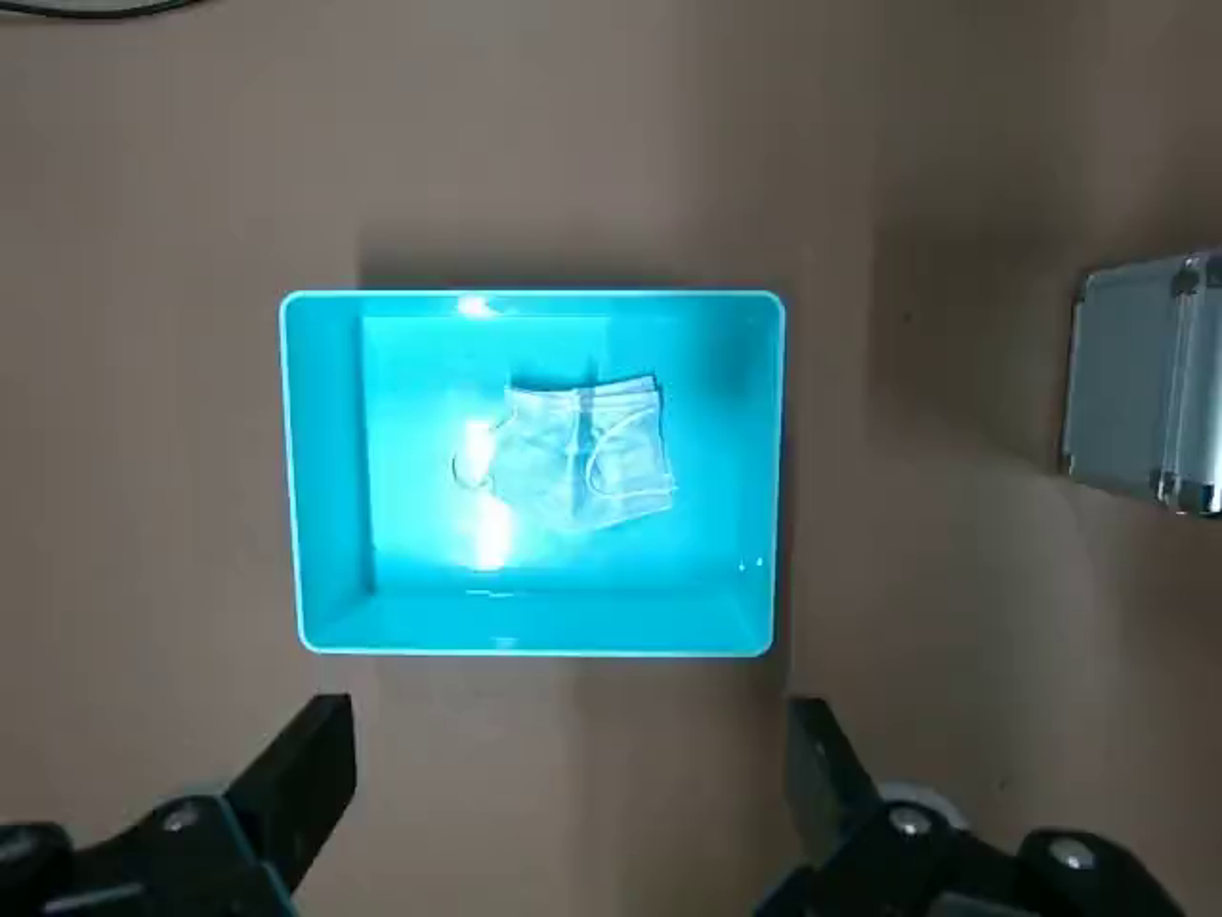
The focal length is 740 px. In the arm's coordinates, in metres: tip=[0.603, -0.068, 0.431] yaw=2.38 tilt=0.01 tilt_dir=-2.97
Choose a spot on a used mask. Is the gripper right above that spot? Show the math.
Used mask: at (575, 449)
Spot straight below the gripper: (609, 470)
Error right in the image ≈ -0.025 m
Error up in the image ≈ 0.016 m
Image right, in the arm's axes = (cos(yaw), sin(yaw)) = (cos(2.38), sin(2.38)) = (-0.724, 0.690)
Image up, in the arm's axes = (-sin(yaw), cos(yaw)) = (-0.690, -0.724)
Move = error right × image right + error up × image up = -0.025 × (-0.724, 0.690) + 0.016 × (-0.690, -0.724) = (0.007, -0.029) m
Goal = tip + move = (0.603, -0.068) + (0.007, -0.029) = (0.610, -0.097) m
Distance to move = √(0.007² + (-0.029)²) = 0.030 m
Lined up (within 0.02 m)? 0.030 ≥ 0.02, so no
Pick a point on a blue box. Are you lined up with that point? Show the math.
Blue box: at (327, 480)
Spot straight below the gripper: (609, 470)
Error right in the image ≈ -0.199 m
Error up in the image ≈ 0.001 m
Image right, in the arm's axes = (cos(yaw), sin(yaw)) = (cos(2.38), sin(2.38)) = (-0.724, 0.690)
Image up, in the arm's axes = (-sin(yaw), cos(yaw)) = (-0.690, -0.724)
Move = error right × image right + error up × image up = -0.199 × (-0.724, 0.690) + 0.001 × (-0.690, -0.724) = (0.143, -0.138) m
Goal = tip + move = (0.603, -0.068) + (0.143, -0.138) = (0.746, -0.206) m
Distance to move = √(0.143² + (-0.138)²) = 0.199 m
Lined up (within 0.02 m)? 0.199 ≥ 0.02, so no
